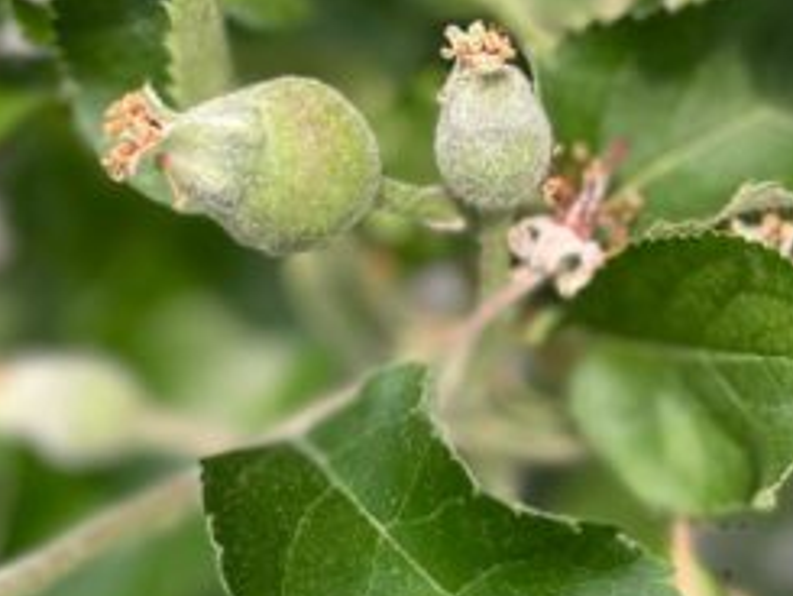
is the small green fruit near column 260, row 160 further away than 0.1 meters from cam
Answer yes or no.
yes
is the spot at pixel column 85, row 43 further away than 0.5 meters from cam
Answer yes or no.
no
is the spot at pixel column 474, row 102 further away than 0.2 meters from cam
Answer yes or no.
yes
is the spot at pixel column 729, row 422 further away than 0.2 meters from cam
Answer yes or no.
yes
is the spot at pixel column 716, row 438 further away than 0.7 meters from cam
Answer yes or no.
no
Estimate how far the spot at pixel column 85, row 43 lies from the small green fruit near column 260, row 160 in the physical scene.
approx. 43 millimeters
